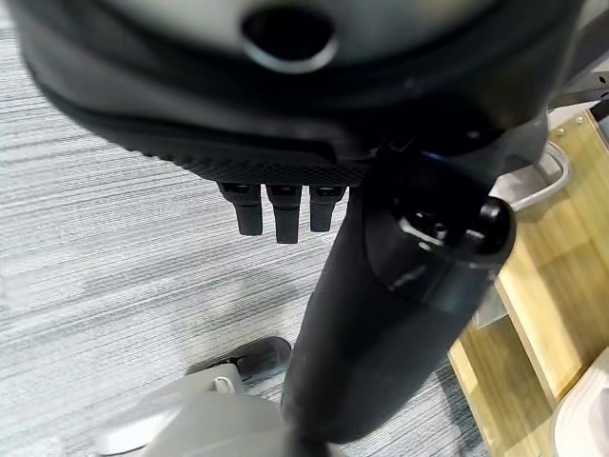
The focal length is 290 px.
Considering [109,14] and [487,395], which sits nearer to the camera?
[109,14]

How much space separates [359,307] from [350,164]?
0.03 meters

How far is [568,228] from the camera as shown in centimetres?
44.9

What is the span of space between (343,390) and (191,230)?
543 mm

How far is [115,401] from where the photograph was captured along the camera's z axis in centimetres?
47.8

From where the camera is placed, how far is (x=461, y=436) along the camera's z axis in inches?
24.63

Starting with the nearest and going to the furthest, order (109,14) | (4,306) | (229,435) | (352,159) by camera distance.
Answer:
(109,14)
(352,159)
(229,435)
(4,306)

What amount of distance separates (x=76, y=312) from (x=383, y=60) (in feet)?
2.05

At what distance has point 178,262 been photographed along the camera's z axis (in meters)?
0.54

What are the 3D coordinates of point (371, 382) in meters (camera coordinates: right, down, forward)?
(0.014, 0.036, 0.074)

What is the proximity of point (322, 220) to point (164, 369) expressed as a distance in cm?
49.9

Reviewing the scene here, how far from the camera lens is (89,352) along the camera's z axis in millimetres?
480

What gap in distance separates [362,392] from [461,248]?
47mm

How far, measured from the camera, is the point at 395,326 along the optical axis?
63mm

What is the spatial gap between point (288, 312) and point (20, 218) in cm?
49.6

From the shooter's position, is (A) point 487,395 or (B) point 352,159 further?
(A) point 487,395

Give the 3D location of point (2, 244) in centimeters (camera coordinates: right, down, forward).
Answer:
(-53.0, 0.6, 47.7)

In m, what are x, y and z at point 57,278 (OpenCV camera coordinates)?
(-0.442, 0.065, 0.487)

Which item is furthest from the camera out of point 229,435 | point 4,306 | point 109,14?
point 4,306

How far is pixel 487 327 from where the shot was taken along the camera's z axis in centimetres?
57.7

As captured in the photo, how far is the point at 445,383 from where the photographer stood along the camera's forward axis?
2.095 ft

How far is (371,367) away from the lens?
0.233 feet

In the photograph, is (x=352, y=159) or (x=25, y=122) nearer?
(x=352, y=159)
